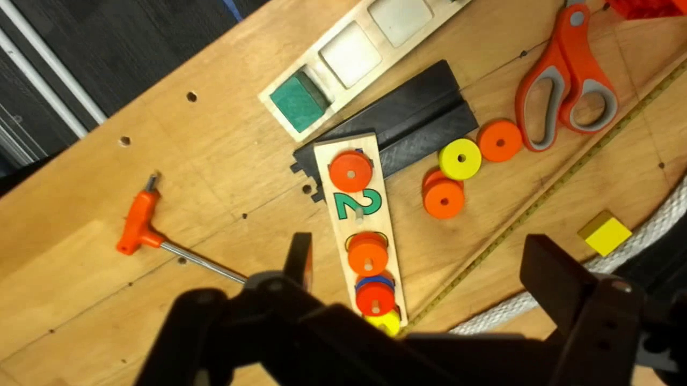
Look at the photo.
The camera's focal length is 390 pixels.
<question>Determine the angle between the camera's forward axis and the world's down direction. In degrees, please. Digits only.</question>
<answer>22</answer>
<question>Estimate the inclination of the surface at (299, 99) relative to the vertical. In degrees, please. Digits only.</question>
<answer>89</answer>
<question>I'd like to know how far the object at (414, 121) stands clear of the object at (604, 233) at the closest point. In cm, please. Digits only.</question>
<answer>15.2</answer>
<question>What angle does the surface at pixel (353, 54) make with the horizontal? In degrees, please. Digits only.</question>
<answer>1</answer>
